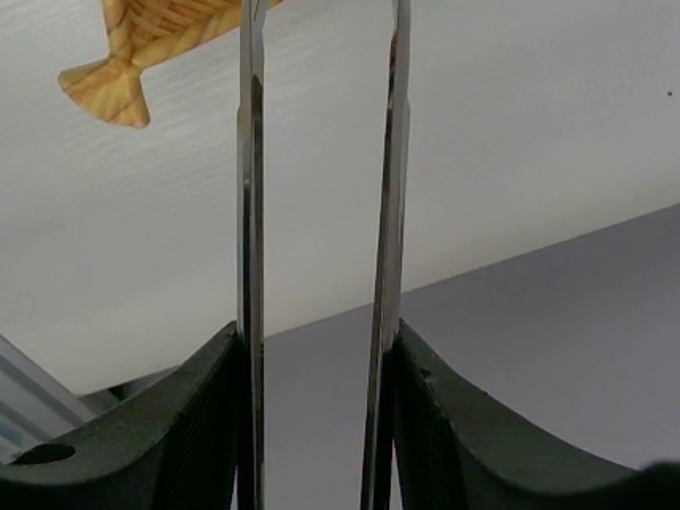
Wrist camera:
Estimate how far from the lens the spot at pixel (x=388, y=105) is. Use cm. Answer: 28.8 centimetres.
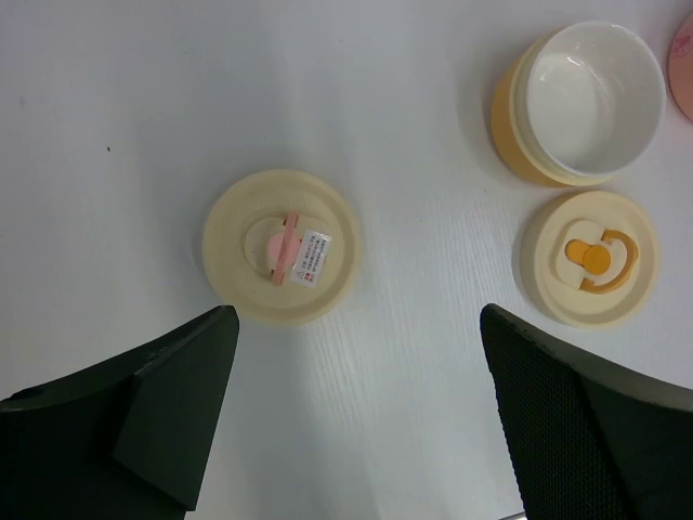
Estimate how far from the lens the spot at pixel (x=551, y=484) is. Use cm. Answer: 9.4 centimetres.
